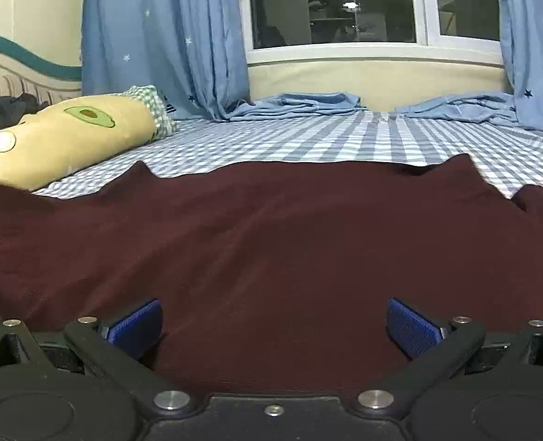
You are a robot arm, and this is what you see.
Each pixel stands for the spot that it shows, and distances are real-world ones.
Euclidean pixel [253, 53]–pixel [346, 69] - 0.42 m
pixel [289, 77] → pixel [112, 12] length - 1.00 m
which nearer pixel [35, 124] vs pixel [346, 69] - Pixel [35, 124]
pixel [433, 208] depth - 0.24 m
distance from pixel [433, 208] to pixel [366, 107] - 1.25 m
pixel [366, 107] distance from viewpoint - 1.37 m
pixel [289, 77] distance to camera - 1.42 m
